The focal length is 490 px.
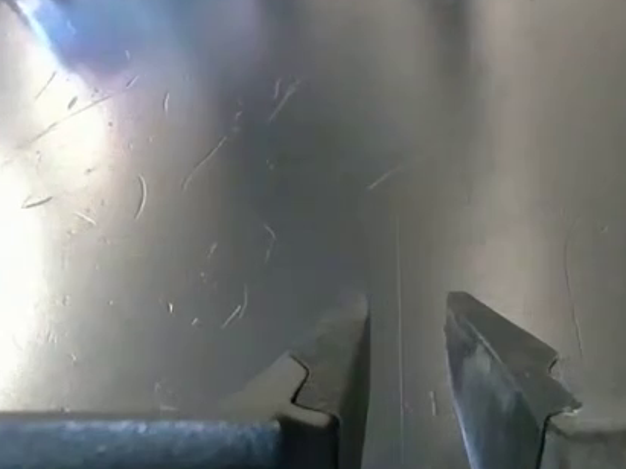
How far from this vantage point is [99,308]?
0.222 metres

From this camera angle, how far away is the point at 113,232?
0.245 metres

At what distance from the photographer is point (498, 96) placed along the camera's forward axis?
0.734ft

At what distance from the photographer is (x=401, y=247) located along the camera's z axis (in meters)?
0.195

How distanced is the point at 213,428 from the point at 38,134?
12.53 inches

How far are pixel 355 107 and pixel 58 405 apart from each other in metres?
0.182

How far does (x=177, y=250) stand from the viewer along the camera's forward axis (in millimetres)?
227

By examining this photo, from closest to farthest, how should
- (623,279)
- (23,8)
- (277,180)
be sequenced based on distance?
(623,279) < (277,180) < (23,8)

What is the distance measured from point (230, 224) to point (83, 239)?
0.247 feet

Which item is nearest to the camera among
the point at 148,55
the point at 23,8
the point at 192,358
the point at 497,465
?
the point at 497,465

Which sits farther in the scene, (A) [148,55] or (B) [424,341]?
(A) [148,55]

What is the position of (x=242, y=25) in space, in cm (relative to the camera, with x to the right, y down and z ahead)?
(-4.2, -13.0, 31.2)

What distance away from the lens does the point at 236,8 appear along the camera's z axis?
1.065 ft

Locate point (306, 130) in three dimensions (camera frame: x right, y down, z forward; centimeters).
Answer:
(-0.2, -5.2, 24.6)

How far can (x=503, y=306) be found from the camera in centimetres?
17.1

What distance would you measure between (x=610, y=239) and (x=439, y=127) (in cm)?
9.0

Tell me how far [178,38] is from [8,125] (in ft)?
0.379

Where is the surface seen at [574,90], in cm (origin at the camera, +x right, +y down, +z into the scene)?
(12.0, -6.6, 21.3)

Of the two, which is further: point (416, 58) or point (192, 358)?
point (416, 58)

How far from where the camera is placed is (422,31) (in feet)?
0.867

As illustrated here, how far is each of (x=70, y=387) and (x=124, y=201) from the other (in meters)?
0.091

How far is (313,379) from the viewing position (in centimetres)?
6.6
